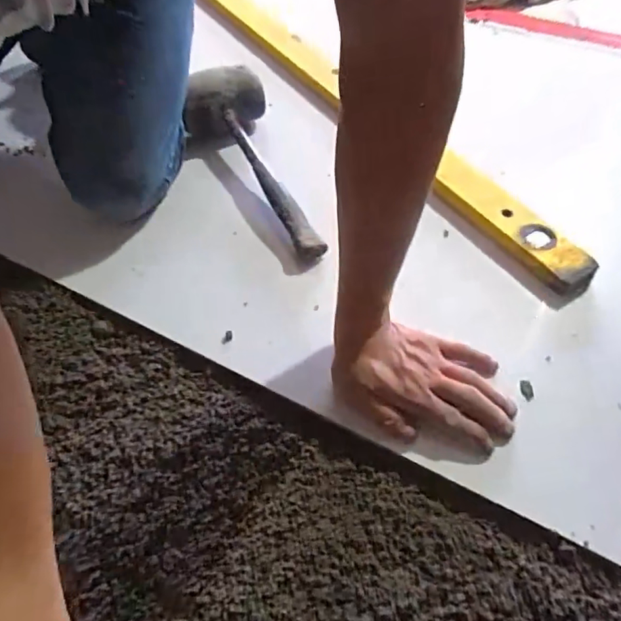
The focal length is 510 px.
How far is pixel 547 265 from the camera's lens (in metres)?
0.545

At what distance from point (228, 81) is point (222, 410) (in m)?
0.437

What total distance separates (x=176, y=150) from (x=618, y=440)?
0.549m

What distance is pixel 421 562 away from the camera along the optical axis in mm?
395

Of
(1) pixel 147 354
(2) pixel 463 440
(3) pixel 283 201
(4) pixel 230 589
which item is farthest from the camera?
(3) pixel 283 201

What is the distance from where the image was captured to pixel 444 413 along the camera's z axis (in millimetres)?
437

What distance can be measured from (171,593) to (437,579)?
20.3 cm

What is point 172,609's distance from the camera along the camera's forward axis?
0.388 m

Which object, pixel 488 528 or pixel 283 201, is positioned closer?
pixel 488 528

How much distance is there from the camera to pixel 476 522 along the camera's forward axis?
41.5 cm

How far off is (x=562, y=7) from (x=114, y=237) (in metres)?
0.865

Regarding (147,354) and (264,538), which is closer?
(264,538)

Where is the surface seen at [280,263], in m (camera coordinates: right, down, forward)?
(-0.034, -0.053, 0.578)

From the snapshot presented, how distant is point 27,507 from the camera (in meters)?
0.169

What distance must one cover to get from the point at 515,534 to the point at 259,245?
1.264 feet

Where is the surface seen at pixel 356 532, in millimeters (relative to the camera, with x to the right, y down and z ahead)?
(37, 178, 412)

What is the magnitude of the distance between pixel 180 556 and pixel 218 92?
1.789ft

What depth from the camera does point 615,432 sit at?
455 mm

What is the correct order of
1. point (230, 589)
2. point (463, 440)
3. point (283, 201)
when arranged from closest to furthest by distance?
1. point (230, 589)
2. point (463, 440)
3. point (283, 201)

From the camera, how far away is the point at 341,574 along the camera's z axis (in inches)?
15.53

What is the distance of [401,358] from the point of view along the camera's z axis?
0.452 metres

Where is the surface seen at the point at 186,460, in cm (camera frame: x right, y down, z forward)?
(-11.0, 13.2, 45.3)

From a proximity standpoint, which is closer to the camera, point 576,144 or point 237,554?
point 237,554
